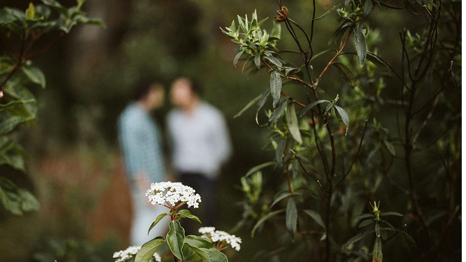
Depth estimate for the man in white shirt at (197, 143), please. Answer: It's roughly 369.2 cm from the lens.
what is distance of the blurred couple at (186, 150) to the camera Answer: About 370.0 cm from the camera.
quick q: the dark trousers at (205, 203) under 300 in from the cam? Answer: Yes
